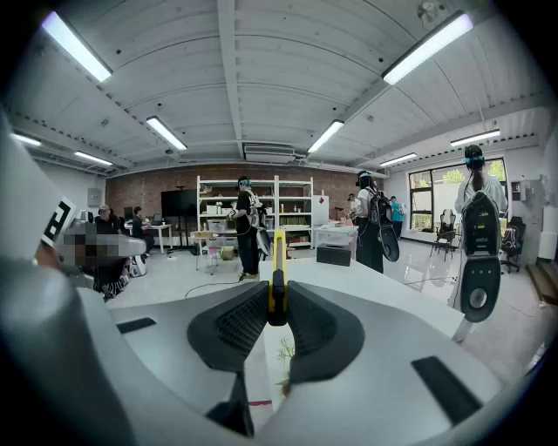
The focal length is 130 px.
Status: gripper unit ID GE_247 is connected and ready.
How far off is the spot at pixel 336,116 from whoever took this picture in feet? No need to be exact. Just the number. 7
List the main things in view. Gripper jaws, yellow and black object, white tables, people, shelves, ceiling lights, windows
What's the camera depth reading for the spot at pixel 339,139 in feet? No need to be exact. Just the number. 9
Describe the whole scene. A wide-angle view looks past dark gripper jaws, which hold a slim yellow and black object, into a bright workshop-like room. Several people stand or sit around the room, some wearing headgear and backpack-like gear. White shelves stand against a brick wall at the back, with windows on the right and long lights on the white ceiling.
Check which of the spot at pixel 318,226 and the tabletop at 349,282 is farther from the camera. spot at pixel 318,226
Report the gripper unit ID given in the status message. The gripper unit ID is GE_247.
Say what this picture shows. A gripper with dark jaws holds a slim yellow and black object above a white table in a large room with several people.
